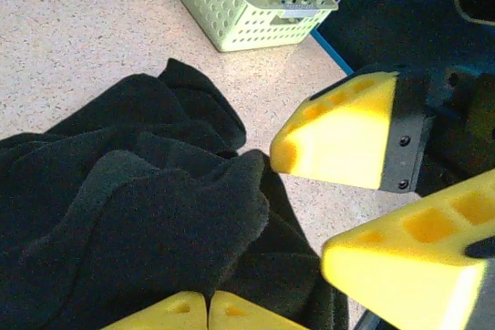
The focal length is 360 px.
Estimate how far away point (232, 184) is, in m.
0.12
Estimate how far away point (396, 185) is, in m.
0.18
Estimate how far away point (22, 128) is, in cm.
31.0
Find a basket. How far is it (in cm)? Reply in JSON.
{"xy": [246, 5], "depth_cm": 41.9}
